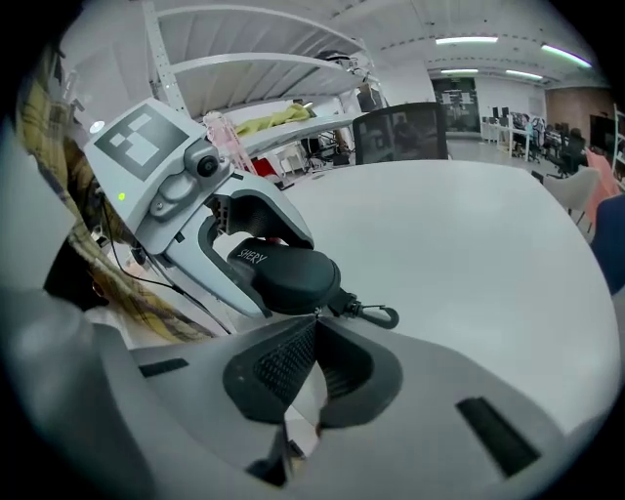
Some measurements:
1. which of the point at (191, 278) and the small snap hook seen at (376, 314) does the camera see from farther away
small snap hook seen at (376, 314)
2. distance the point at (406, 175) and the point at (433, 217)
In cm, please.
21.0
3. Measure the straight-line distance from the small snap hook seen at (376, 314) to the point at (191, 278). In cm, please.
15.4
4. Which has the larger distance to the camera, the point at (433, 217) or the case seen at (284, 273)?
point at (433, 217)
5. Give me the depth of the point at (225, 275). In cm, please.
9.5
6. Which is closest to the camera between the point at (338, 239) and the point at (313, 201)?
point at (338, 239)
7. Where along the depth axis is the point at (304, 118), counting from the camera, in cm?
63.1
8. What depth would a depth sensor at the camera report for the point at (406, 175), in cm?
33.2
